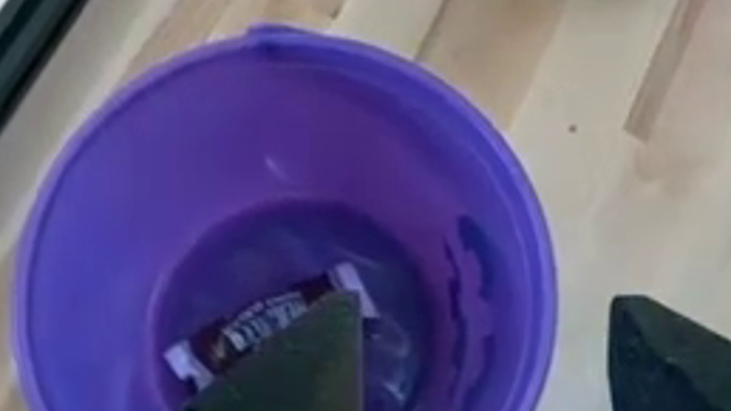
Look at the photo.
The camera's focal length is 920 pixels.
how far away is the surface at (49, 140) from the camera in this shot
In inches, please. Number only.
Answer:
14.9
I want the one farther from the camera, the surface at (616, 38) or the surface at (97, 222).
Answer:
surface at (616, 38)
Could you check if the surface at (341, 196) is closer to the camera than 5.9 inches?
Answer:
no
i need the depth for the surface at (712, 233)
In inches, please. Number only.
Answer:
15.0
